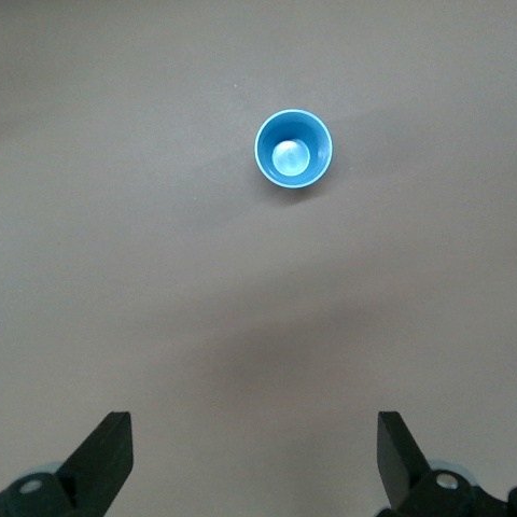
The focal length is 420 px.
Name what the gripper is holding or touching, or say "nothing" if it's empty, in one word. Nothing
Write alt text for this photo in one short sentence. A blue cup seen from above on a plain greyish surface, with two black gripper fingers at the bottom edge.
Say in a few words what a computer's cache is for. Fast access to frequently used data
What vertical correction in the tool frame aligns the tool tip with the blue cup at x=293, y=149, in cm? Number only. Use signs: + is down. -17.2
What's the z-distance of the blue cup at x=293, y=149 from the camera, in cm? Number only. 52.0
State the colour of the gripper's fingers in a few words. Black
